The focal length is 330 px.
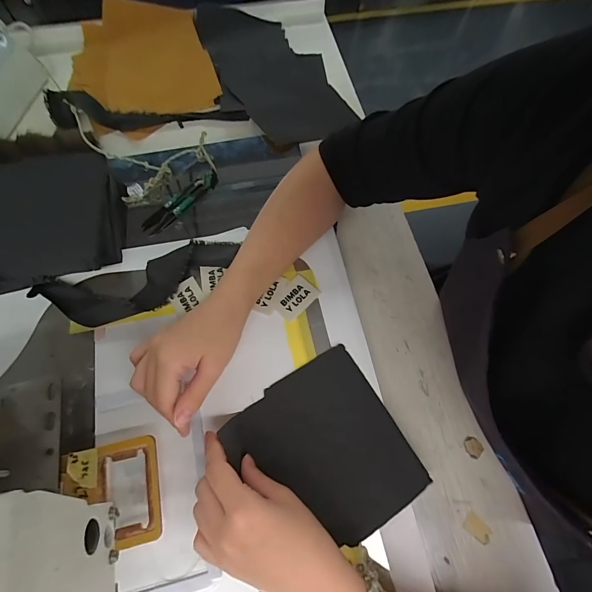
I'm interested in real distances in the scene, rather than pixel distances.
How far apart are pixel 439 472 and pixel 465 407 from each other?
0.071 metres

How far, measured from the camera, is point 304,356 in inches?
13.59

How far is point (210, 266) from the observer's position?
37.1 cm

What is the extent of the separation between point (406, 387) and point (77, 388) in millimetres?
337

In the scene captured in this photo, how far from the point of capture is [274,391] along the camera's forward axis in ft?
1.093

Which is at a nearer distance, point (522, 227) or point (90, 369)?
point (522, 227)

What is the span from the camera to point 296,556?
0.227 metres

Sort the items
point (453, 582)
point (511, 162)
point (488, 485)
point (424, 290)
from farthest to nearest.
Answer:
point (424, 290) → point (488, 485) → point (453, 582) → point (511, 162)

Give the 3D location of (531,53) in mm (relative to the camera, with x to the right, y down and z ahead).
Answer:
(153, -158, 216)

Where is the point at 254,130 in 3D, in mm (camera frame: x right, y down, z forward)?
(-58, -233, 468)

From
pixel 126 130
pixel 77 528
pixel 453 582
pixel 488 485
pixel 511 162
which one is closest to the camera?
pixel 77 528

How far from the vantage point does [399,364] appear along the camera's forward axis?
370mm

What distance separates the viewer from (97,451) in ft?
0.943

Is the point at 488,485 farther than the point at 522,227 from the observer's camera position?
Yes

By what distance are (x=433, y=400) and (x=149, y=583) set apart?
30.7 cm

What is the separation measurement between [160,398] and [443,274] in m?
0.431

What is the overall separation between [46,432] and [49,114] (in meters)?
0.425

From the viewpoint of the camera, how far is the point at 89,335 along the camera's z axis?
0.348 m

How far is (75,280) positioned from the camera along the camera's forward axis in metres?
0.368

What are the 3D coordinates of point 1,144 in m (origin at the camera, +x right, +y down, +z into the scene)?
(-0.368, -0.189, 0.417)

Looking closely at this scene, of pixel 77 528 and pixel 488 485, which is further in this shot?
pixel 488 485

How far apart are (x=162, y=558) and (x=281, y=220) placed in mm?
324

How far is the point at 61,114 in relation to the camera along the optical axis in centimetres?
45.6
